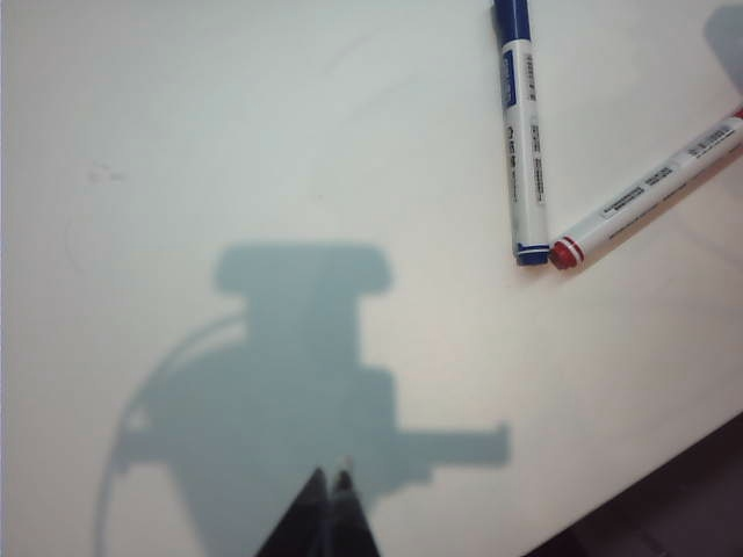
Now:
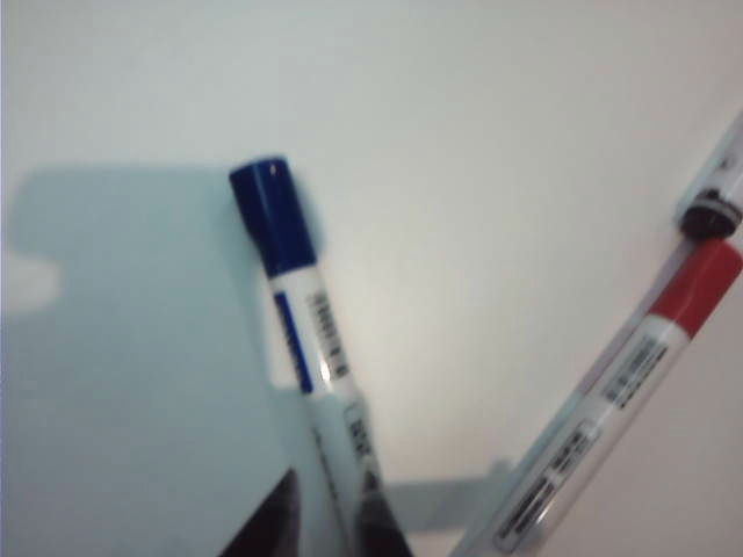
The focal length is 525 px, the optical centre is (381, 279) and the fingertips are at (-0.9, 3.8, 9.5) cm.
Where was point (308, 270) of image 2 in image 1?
[527, 41]
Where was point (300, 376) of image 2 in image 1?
[508, 98]
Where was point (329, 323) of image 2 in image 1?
[531, 71]
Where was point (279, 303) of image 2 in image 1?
[506, 57]
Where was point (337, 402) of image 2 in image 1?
[527, 111]
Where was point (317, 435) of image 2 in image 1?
[511, 130]
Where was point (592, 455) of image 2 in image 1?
[672, 180]
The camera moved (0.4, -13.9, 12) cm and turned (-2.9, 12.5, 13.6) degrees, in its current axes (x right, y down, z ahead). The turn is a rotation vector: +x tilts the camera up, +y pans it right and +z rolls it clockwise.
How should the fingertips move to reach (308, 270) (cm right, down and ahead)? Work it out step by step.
Same point in image 1: (527, 41)
Lens distortion: small
With the camera's turn undone = (527, 41) rotated by (2.9, -12.5, -13.6) degrees = (350, 0)
Parallax in y = 0 − 270 = -270 px
Pixels from centre = 0 − 279 = -279 px
Depth = (focal length × move down − pixels from centre × move ahead) ÷ parallax = (525 × (-13.9) − (-279) × 12) ÷ (-270) = (-7297.5 − (-3348)) ÷ (-270) = -3949.5 ÷ (-270) = 14.6 cm
Right of the camera = (x − centre x) × depth ÷ focal length = (308 − 381) × 14.6 ÷ 525 = -2.0 cm
Down from the camera = (y − centre y) × depth ÷ focal length = (270 − 279) × 14.6 ÷ 525 = -0.3 cm
From the fingertips = (right, down, depth) − fingertips = (-2.0, -0.3, 14.6) − (-0.9, 3.8, 9.5) = (-1.1, -4.1, 5.1) cm
Between the fingers? no
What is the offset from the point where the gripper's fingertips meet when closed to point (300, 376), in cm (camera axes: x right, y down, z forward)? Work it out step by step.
Same point in image 1: (508, 98)
Lens distortion: small
With the camera's turn undone = (508, 98) rotated by (2.9, -12.5, -13.6) degrees = (345, 60)
Parallax in y = 60 − 376 = -316 px
Pixels from centre = 60 − 279 = -219 px
Depth = (focal length × move down − pixels from centre × move ahead) ÷ parallax = (525 × (-13.9) − (-219) × 12) ÷ (-316) = (-7297.5 − (-2628)) ÷ (-316) = -4669.5 ÷ (-316) = 14.8 cm
Right of the camera = (x − centre x) × depth ÷ focal length = (300 − 381) × 14.8 ÷ 525 = -2.3 cm
Down from the camera = (y − centre y) × depth ÷ focal length = (376 − 279) × 14.8 ÷ 525 = 2.7 cm
From the fingertips = (right, down, depth) − fingertips = (-2.3, 2.7, 14.8) − (-0.9, 3.8, 9.5) = (-1.4, -1.1, 5.3) cm
Between the fingers? no
